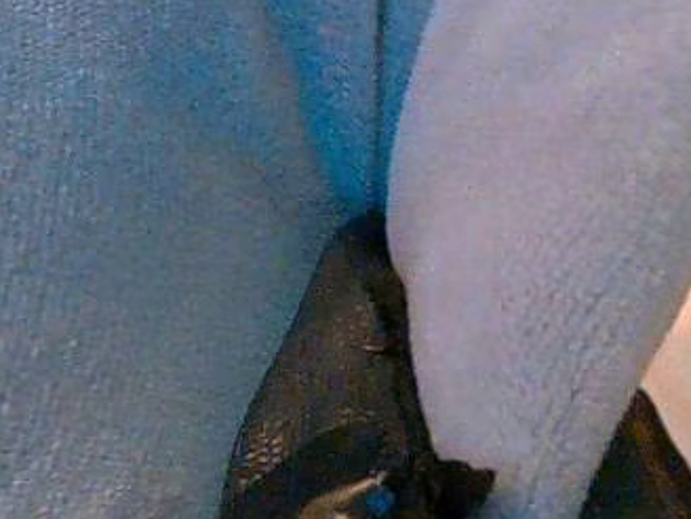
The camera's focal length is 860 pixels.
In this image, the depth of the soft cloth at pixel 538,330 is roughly 6.3 cm.
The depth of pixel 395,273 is 8.2 cm.
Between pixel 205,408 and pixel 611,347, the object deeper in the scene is pixel 205,408.
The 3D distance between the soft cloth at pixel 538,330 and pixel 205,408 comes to 3.6 cm.
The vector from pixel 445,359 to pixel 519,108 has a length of 2.3 cm.
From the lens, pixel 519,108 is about 7.3 cm away.
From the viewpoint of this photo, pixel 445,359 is 6.8 cm away.
